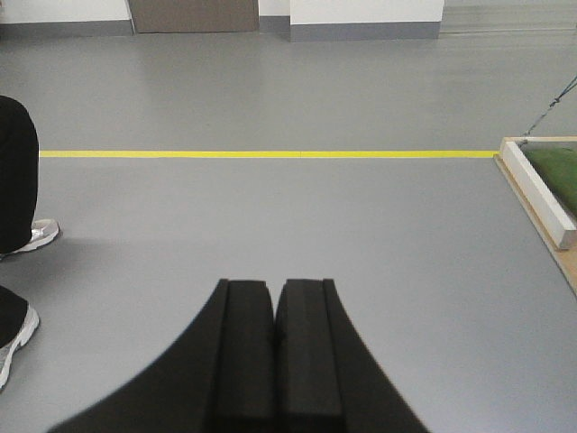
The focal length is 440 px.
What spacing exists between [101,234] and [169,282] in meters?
0.357

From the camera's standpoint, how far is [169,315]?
1212 millimetres

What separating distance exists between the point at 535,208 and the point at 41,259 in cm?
157.2

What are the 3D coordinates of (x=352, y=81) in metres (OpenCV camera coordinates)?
(0.402, -0.619, 2.401)

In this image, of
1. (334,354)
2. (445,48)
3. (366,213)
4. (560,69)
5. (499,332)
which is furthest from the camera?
(445,48)

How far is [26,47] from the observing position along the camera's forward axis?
10.444ft

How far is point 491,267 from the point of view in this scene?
128.2 centimetres

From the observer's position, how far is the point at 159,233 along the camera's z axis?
1.489 m

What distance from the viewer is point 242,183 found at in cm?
168.9

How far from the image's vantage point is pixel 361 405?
0.280ft

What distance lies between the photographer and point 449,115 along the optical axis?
2.036m

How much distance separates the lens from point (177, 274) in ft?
4.367

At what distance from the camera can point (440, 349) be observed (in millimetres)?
1081

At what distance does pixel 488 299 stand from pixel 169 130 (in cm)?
149.2

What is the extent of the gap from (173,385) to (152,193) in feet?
5.404

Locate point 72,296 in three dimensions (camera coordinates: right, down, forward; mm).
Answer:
(-583, 283, 1288)

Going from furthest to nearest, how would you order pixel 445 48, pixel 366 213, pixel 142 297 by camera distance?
1. pixel 445 48
2. pixel 366 213
3. pixel 142 297

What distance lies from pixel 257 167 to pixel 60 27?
7.904 ft

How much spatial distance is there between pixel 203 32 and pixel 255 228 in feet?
7.260

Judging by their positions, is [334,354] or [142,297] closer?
[334,354]

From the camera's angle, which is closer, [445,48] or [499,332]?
[499,332]

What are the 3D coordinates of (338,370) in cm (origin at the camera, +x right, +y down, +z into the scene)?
(1.3, 3.7, 9.5)

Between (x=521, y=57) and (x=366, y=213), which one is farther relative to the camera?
(x=521, y=57)
